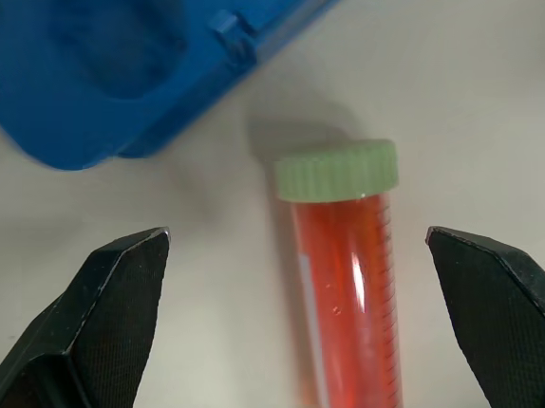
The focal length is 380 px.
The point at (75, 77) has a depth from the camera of 8.8 centimeters.
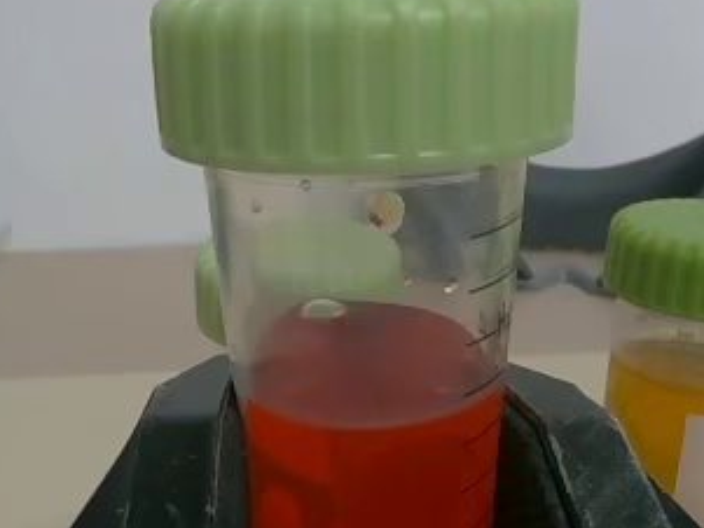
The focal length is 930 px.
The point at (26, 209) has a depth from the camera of 57.1 centimeters.
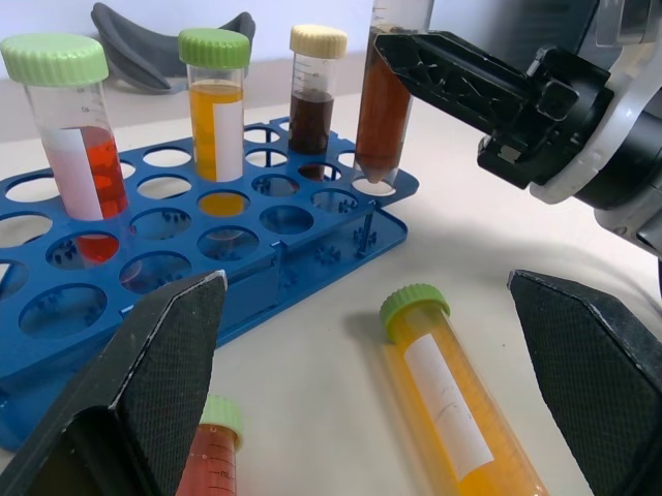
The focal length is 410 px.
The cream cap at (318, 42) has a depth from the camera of 23.4 centimeters.
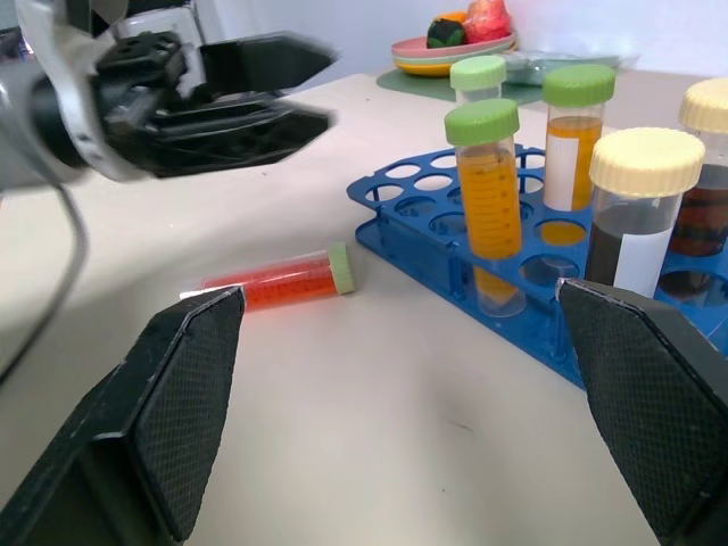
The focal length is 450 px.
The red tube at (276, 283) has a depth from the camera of 29.1 centimeters.
